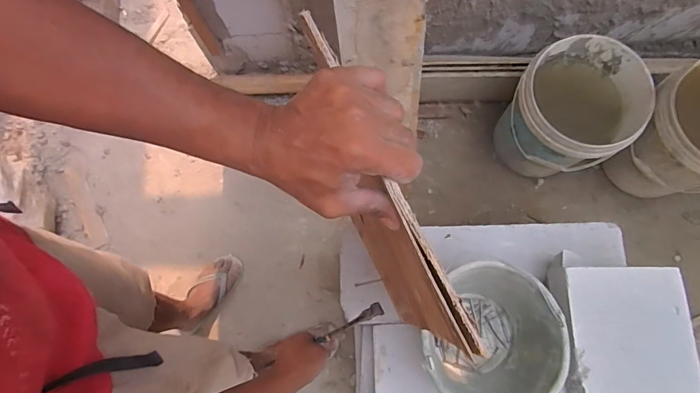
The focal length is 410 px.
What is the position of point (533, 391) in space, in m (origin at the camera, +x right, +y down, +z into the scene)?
(0.303, 0.323, 0.674)

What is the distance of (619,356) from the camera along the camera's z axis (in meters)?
0.674

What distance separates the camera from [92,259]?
716mm

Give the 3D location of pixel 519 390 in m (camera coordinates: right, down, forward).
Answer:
(0.290, 0.333, 0.700)

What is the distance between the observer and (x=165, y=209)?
4.450 feet

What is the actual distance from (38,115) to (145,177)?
3.887 feet

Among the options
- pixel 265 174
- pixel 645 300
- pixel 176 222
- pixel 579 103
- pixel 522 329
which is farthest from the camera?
pixel 176 222

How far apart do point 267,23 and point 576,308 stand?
1042mm

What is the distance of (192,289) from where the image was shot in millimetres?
1233

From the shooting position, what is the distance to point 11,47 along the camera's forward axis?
0.804 ft

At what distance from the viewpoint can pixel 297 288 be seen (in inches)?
50.46

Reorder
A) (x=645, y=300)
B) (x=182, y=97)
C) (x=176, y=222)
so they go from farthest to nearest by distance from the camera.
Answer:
(x=176, y=222)
(x=645, y=300)
(x=182, y=97)

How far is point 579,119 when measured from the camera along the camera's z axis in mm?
1225

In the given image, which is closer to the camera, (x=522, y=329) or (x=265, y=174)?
(x=265, y=174)

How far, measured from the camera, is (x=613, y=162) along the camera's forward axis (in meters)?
1.293

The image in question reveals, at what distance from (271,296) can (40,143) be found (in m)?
0.946

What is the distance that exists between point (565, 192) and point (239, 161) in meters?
1.284

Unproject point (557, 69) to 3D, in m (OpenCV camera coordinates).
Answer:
(0.606, -0.368, 1.204)

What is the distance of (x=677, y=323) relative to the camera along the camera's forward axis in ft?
2.256

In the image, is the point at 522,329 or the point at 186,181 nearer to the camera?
the point at 522,329

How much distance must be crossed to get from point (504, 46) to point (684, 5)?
1.676ft

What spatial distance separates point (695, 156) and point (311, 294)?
1.095 metres

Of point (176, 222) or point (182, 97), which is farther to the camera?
point (176, 222)
